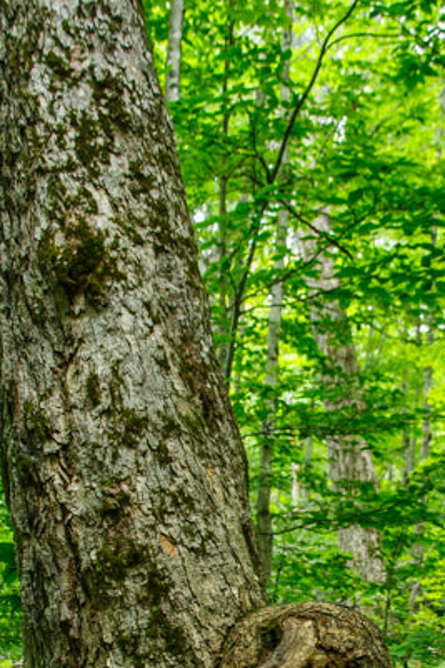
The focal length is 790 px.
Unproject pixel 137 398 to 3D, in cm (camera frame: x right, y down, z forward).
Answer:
(-28, 23, 273)

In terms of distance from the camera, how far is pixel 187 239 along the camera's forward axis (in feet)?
10.4

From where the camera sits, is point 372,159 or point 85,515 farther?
point 372,159

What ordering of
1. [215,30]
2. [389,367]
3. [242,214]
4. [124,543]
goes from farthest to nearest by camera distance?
[389,367]
[215,30]
[242,214]
[124,543]

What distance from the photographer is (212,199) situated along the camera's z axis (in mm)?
7677

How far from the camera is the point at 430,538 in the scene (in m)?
5.96

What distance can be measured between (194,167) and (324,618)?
14.9 ft

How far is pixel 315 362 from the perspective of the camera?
21.9ft

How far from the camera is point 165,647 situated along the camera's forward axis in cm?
242

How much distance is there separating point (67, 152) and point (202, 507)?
1.35m

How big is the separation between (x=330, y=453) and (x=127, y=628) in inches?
260

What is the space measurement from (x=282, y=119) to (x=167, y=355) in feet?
12.3

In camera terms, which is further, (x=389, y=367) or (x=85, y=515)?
(x=389, y=367)

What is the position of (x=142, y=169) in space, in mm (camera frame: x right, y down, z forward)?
(-275, -564, 3154)

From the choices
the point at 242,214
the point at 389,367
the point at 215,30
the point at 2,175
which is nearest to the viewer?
the point at 2,175

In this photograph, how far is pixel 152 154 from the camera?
3.22 m

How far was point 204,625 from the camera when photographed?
2456 millimetres

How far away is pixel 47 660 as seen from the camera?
2557 mm

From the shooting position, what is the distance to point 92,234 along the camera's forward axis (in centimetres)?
296

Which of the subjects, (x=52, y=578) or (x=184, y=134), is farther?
(x=184, y=134)

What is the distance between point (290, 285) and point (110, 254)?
12.5 feet

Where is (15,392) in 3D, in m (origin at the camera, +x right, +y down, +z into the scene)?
(-0.70, 0.22, 2.86)

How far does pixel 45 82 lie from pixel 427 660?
5.80 metres
